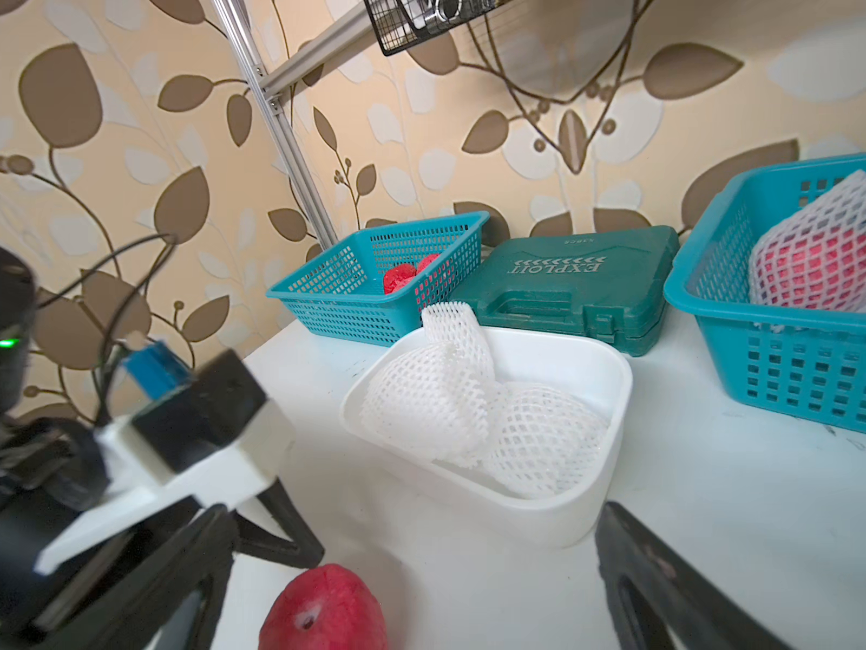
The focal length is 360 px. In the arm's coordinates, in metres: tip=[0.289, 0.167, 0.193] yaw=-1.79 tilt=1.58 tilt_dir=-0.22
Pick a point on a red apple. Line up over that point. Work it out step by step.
Red apple: at (326, 612)
Going straight down, the gripper lands: below the picture
Gap right in the picture ~ -0.101 m
Gap up in the picture ~ 0.061 m
Picture right, in the arm's axes = (cos(yaw), sin(yaw)) = (cos(-1.79), sin(-1.79)) = (-0.217, -0.976)
Picture up, in the arm's axes = (-sin(yaw), cos(yaw)) = (0.976, -0.217)
Move = gap right * picture right + gap up * picture up = -0.101 * (-0.217, -0.976) + 0.061 * (0.976, -0.217) = (0.081, 0.085) m
Target = tip + move = (0.289, 0.167) + (0.081, 0.085) = (0.370, 0.252) m
Distance to move = sqrt(0.081**2 + 0.085**2) = 0.117 m
Lined up to begin with (within 0.02 m)? 0.117 >= 0.02, so no
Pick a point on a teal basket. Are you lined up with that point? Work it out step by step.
Teal basket: at (824, 366)
Going straight down, the gripper lands: below the picture
Gap right in the picture ~ 0.232 m
Gap up in the picture ~ 0.133 m
Picture right, in the arm's axes = (cos(yaw), sin(yaw)) = (cos(-1.79), sin(-1.79)) = (-0.217, -0.976)
Picture up, in the arm's axes = (-sin(yaw), cos(yaw)) = (0.976, -0.217)
Move = gap right * picture right + gap up * picture up = 0.232 * (-0.217, -0.976) + 0.133 * (0.976, -0.217) = (0.079, -0.255) m
Target = tip + move = (0.289, 0.167) + (0.079, -0.255) = (0.368, -0.088) m
Distance to move = sqrt(0.079**2 + (-0.255)**2) = 0.267 m
Lined up (within 0.02 m)? 0.267 >= 0.02, so no
